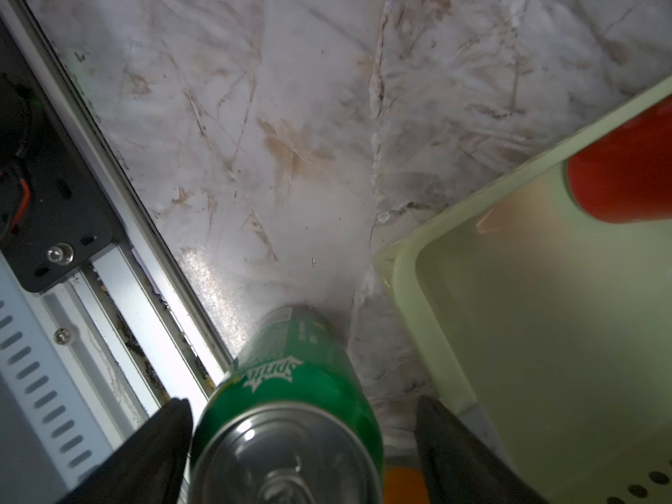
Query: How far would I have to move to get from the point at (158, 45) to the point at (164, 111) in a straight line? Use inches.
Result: Roughly 1.7 in.
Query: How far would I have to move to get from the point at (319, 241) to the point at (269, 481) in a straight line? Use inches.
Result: Roughly 5.3 in.
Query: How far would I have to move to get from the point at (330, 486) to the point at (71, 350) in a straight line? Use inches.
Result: Roughly 7.8 in.
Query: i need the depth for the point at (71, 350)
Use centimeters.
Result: Roughly 17.2 cm.
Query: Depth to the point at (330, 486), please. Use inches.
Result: Close to 3.2 in.
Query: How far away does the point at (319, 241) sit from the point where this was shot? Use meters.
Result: About 0.194 m.
